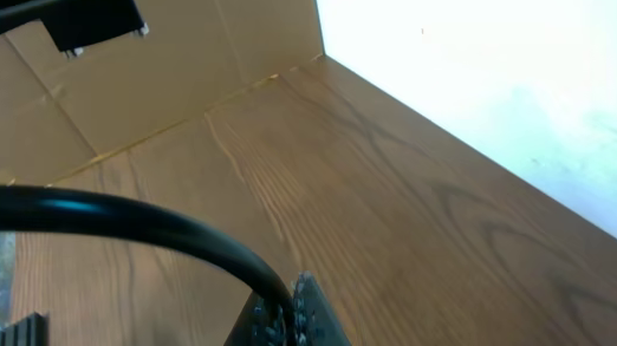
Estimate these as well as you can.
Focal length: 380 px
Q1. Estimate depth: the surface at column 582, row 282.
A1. approximately 0.472m

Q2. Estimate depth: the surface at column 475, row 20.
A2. approximately 0.536m

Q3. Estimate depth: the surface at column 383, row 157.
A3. approximately 0.682m

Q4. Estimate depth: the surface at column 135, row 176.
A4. approximately 0.778m

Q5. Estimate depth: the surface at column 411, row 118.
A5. approximately 0.739m

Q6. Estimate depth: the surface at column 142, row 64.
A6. approximately 0.773m

